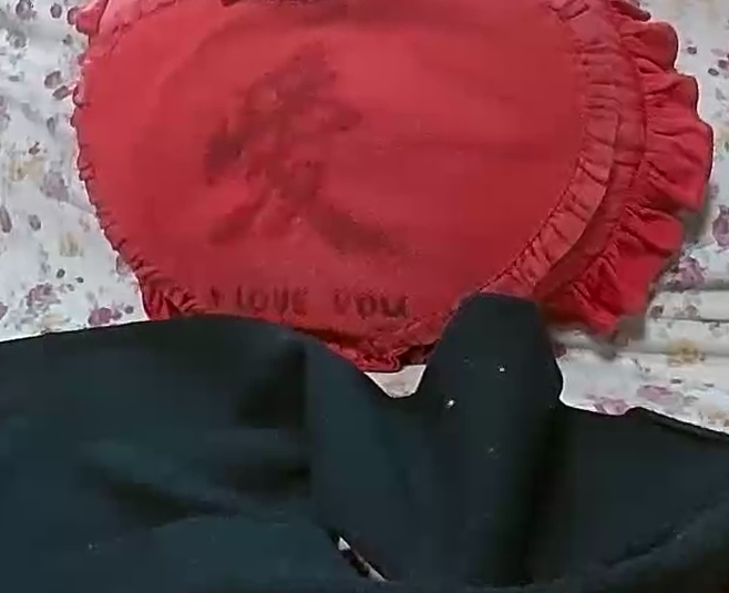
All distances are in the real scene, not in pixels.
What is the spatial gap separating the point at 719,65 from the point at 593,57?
0.539 ft

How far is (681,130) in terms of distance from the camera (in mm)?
378

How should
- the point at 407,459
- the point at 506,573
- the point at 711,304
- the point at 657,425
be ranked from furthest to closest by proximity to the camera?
the point at 711,304
the point at 657,425
the point at 407,459
the point at 506,573

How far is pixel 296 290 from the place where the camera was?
0.424m

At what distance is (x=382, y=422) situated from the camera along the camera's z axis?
256 mm

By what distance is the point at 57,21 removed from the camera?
63.0 centimetres

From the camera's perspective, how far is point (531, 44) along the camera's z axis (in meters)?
0.357

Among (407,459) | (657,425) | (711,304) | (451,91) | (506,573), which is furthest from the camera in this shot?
(711,304)

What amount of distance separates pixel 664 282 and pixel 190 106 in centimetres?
31.9

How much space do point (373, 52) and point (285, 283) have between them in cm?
15.2

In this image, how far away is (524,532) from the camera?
22.6 cm

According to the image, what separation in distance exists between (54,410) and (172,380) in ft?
0.222

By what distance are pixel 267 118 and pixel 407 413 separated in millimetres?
219

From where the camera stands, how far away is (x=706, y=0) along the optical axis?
1.460 ft

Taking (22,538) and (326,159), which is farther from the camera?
(326,159)

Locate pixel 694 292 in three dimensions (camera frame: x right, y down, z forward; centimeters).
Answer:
(21.9, -1.6, 42.7)

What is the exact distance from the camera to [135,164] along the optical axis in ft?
1.440

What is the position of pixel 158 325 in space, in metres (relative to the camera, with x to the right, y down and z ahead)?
(-0.123, 0.014, 0.402)

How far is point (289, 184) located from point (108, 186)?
0.477 ft

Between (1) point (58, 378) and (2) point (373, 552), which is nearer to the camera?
(2) point (373, 552)

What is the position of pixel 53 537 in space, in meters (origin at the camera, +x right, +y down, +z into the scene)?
(-0.128, 0.092, 0.246)

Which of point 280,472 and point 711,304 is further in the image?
point 711,304

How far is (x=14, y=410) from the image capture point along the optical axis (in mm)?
349
